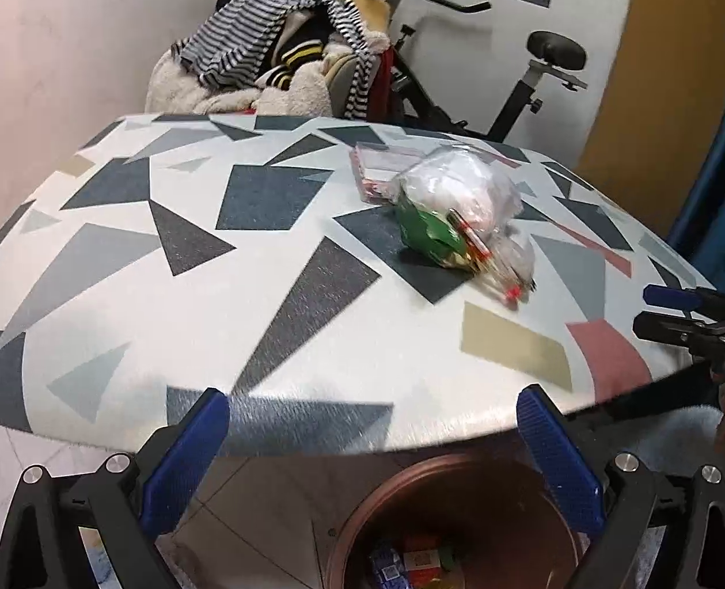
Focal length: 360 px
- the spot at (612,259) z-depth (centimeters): 35
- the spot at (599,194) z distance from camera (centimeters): 57
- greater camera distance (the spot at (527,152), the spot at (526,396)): spot at (527,152)
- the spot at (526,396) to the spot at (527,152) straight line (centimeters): 73
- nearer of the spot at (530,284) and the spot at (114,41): spot at (530,284)
